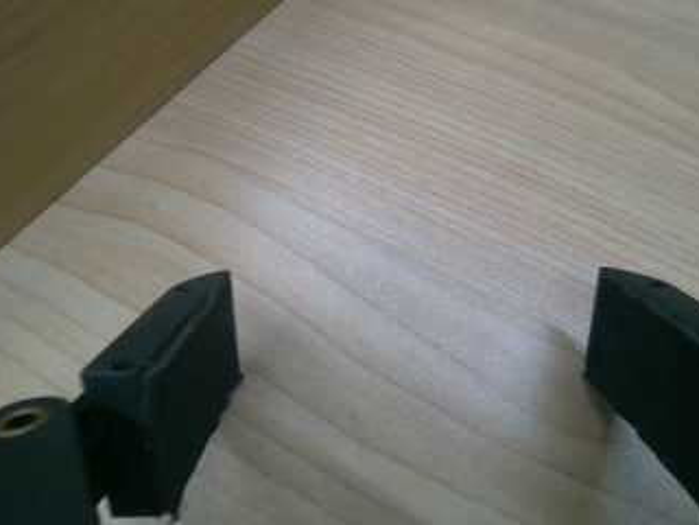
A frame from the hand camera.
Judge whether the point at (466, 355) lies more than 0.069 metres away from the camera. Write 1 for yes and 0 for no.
1
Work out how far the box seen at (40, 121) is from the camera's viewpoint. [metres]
Around 0.116 metres
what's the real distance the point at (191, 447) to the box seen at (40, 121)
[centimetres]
Around 9.2 centimetres
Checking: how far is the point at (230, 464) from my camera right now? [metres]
Around 0.095 metres
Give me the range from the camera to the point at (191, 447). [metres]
Around 0.070 metres
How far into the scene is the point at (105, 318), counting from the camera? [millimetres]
Around 112 millimetres
